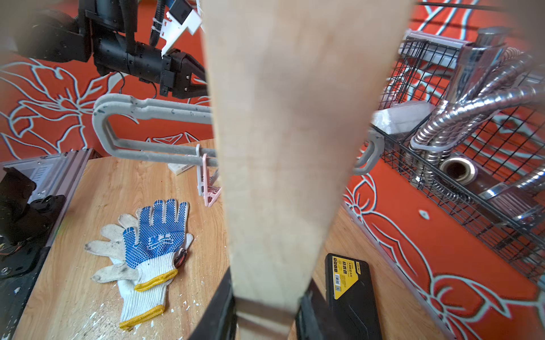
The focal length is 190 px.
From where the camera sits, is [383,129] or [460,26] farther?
[460,26]

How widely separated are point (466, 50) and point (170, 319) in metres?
0.516

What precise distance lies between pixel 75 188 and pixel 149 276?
1.288ft

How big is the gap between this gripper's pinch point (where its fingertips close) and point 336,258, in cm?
37.9

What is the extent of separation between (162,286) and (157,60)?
0.399m

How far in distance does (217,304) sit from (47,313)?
0.508m

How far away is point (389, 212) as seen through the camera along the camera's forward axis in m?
0.452

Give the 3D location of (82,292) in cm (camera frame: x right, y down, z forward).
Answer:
(-35.7, 23.0, 36.9)

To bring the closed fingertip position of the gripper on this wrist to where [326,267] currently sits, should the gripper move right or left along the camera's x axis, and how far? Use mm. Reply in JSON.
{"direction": "right", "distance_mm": 127}

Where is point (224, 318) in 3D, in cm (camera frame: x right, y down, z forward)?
(-1.5, 5.0, 6.7)

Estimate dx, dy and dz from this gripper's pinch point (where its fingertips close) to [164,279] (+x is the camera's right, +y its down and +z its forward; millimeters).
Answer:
(-199, 155, 273)

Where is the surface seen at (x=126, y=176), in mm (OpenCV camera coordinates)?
(-435, 31, 591)

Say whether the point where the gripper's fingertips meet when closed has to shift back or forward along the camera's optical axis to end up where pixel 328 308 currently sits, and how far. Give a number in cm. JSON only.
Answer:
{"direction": "back", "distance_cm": 2.9}

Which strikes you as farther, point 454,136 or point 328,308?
point 454,136

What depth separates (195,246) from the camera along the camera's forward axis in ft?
1.465

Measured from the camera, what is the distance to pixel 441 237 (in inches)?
14.14

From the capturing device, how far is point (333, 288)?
1.224 feet

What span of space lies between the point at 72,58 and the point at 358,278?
0.619m

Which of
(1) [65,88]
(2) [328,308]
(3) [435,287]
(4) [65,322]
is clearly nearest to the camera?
(2) [328,308]

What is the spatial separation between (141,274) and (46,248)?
24.8 centimetres

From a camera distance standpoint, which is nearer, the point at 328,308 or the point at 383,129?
the point at 328,308

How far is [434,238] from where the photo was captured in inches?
14.62

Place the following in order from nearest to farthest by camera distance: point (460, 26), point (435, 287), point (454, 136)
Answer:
point (454, 136) → point (460, 26) → point (435, 287)

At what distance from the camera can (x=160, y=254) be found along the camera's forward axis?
0.404 metres

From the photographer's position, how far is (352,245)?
46.5 centimetres

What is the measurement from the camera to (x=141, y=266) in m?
0.388

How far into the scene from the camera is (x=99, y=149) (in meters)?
0.695
